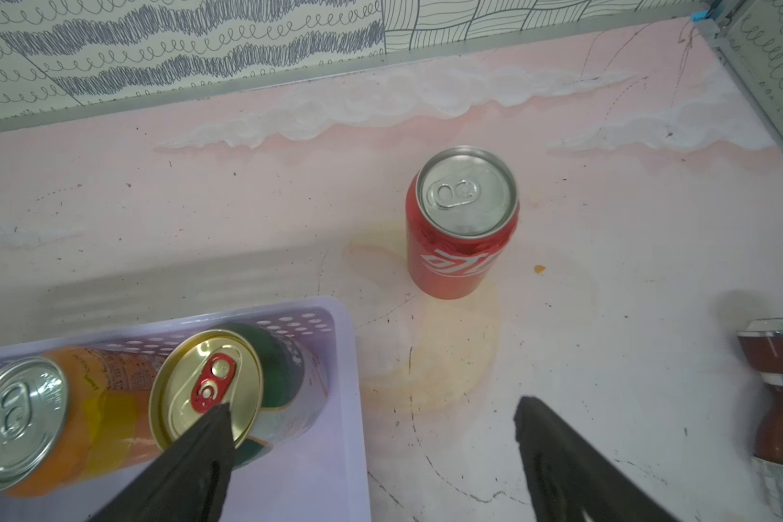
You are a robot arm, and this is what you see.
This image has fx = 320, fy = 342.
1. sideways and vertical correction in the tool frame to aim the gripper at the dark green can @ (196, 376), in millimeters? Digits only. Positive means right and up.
[-85, -36]
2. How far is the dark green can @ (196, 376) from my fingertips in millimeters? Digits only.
103
